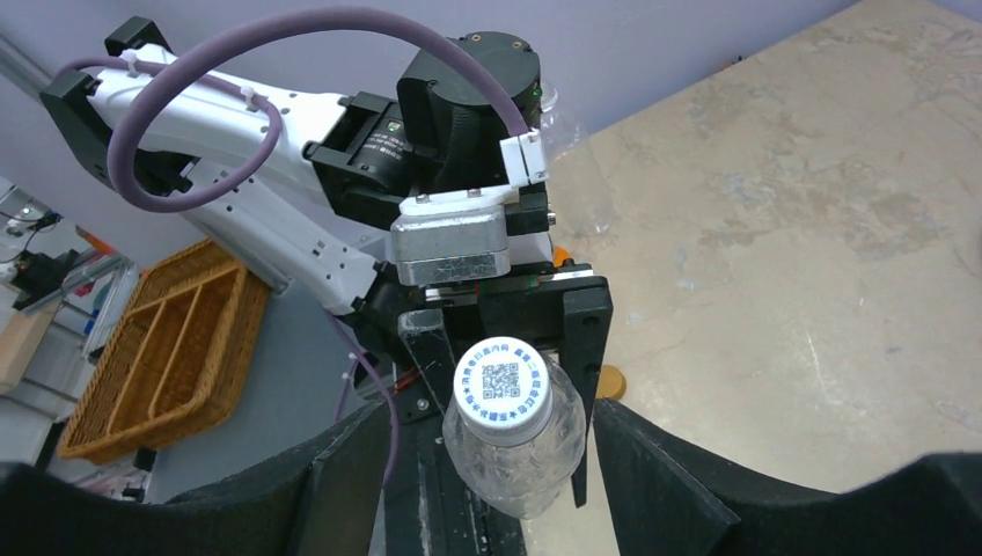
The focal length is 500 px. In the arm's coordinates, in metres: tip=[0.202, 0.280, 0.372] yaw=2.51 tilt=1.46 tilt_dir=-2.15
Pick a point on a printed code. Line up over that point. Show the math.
Printed code: at (499, 385)
Spot straight below the gripper: (495, 411)
Offset right in the image: about 0.002 m
Offset up in the image: about 0.007 m
Image right, in the arm's axes = (cos(yaw), sin(yaw)) = (cos(2.51), sin(2.51)) = (-0.807, 0.590)
Image up, in the arm's axes = (-sin(yaw), cos(yaw)) = (-0.590, -0.807)
Move = offset right * image right + offset up * image up = 0.002 * (-0.807, 0.590) + 0.007 * (-0.590, -0.807) = (-0.006, -0.004) m
New position = tip + move = (0.202, 0.280) + (-0.006, -0.004) = (0.196, 0.276) m
Length of the move = sqrt((-0.006)^2 + (-0.004)^2) = 0.007 m
Lined up already (within 0.02 m)? 0.007 < 0.02, so yes
